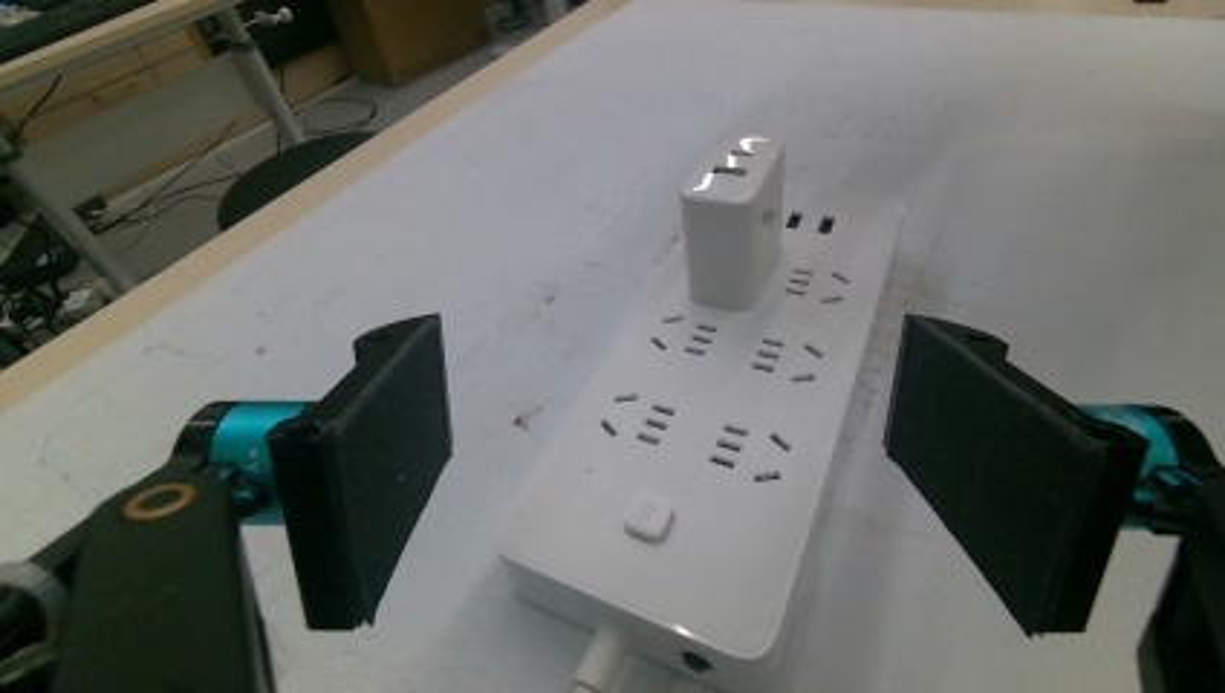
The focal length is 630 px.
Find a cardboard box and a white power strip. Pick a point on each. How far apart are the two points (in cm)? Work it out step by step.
Cardboard box: pixel (405, 36), depth ~ 233.1 cm
White power strip: pixel (660, 526), depth ~ 18.0 cm
Offset in the image plane ~ 144.7 cm
Depth offset = 233.1 - 18.0 = 215.1 cm
Straight-line distance = sqrt(offset in the image plane**2 + depth offset**2) = sqrt(144.7**2 + 215.1**2) = 259.2 cm
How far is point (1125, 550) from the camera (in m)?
0.19
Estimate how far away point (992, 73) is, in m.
0.41
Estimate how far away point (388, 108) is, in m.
2.24
